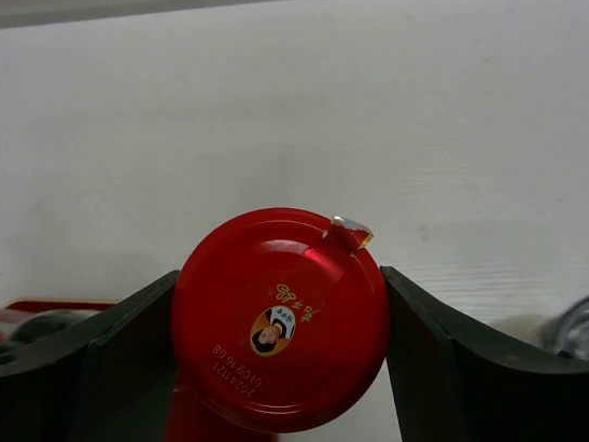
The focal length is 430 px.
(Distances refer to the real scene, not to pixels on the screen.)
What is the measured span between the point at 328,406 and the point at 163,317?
0.051 m

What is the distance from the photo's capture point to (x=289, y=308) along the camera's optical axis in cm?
11.6

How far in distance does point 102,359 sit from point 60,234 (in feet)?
1.114

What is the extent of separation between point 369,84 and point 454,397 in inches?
13.53

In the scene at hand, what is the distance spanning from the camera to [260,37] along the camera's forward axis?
1.351 feet

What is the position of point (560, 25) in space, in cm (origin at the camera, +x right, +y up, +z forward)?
(23.6, 17.4, 37.2)

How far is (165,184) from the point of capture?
1.233 ft

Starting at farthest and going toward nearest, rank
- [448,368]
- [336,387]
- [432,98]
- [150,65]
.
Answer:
[150,65] → [432,98] → [336,387] → [448,368]

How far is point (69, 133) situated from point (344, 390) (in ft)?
1.303

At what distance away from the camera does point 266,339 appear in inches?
4.50

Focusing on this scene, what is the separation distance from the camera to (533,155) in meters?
0.338

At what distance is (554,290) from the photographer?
0.998ft

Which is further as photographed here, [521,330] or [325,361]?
[521,330]

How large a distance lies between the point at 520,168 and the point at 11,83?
0.498m

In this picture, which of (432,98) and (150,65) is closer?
(432,98)

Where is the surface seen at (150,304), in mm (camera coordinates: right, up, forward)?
(-37, -22, 109)

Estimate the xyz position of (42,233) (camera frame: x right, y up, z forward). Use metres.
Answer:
(-0.226, -0.011, 0.378)

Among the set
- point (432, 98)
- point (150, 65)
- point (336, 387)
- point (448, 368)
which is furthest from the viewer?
point (150, 65)

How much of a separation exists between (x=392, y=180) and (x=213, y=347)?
26.3 centimetres

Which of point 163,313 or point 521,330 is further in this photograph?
point 521,330

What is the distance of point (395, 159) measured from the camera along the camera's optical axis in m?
0.353

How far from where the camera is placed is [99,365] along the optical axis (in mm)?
81

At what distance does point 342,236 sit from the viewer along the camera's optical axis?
122 millimetres
